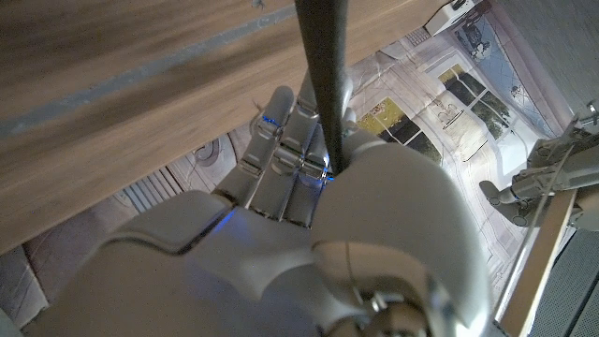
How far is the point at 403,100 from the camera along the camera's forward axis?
0.591 m

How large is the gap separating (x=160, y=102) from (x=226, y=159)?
232mm

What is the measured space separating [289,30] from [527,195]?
1.171ft

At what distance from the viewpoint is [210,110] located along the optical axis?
0.365 meters

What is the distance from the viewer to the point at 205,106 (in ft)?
1.131

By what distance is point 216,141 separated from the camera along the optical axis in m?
0.499

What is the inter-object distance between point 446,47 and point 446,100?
248 millimetres

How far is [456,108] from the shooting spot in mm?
608

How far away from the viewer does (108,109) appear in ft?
0.777

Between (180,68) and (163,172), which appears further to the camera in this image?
(163,172)

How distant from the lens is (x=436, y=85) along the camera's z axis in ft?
2.067

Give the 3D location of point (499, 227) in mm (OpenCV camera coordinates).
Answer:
(612, 148, 650)

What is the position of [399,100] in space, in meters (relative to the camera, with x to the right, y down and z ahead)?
(0.272, -0.197, 0.590)

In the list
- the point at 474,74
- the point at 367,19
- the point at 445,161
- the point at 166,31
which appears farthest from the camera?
the point at 474,74

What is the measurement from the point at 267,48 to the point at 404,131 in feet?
1.361

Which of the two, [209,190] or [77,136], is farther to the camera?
[209,190]

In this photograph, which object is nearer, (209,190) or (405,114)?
(209,190)

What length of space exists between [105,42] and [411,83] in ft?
2.207

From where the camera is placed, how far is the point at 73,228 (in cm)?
40.4

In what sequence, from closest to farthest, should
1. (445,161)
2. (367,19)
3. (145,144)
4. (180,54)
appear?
(180,54) < (145,144) < (367,19) < (445,161)

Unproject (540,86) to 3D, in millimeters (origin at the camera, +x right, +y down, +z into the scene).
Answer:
(879, -305, 771)

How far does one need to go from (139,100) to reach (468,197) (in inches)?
30.67

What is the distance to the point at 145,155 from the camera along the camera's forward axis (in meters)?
0.364
